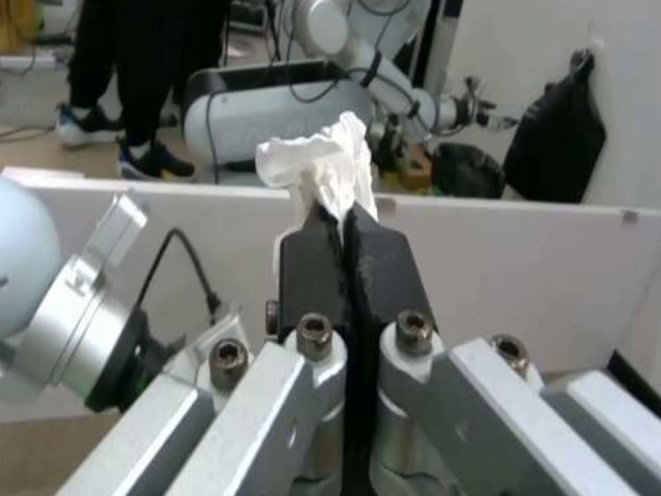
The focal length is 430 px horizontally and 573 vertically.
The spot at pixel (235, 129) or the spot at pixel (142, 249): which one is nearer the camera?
The spot at pixel (142, 249).

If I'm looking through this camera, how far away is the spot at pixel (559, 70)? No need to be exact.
About 1.6 meters.

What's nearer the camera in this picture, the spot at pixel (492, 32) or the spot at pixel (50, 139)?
The spot at pixel (50, 139).

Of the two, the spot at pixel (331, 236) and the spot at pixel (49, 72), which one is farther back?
The spot at pixel (49, 72).

